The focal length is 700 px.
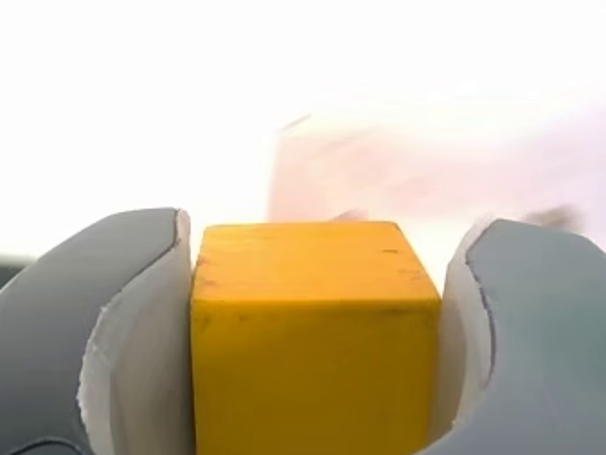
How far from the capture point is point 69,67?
19.4 cm

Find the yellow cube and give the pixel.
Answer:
[315,353]

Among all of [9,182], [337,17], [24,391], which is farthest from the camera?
[9,182]

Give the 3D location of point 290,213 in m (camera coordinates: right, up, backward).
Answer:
(-0.004, 0.004, -0.204)

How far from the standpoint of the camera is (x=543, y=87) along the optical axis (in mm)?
188

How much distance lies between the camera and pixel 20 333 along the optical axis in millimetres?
82

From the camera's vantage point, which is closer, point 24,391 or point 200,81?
point 24,391

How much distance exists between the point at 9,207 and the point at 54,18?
0.060m

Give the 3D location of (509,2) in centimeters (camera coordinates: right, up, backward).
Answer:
(4.9, 5.4, -18.2)

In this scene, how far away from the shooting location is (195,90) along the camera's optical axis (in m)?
0.194

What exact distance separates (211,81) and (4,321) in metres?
0.121

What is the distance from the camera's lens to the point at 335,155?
19.8cm

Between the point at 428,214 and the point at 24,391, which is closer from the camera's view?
the point at 24,391

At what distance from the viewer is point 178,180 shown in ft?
0.667

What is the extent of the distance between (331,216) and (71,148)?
7.9cm

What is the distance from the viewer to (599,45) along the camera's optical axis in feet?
0.605

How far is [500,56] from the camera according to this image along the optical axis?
0.612 feet
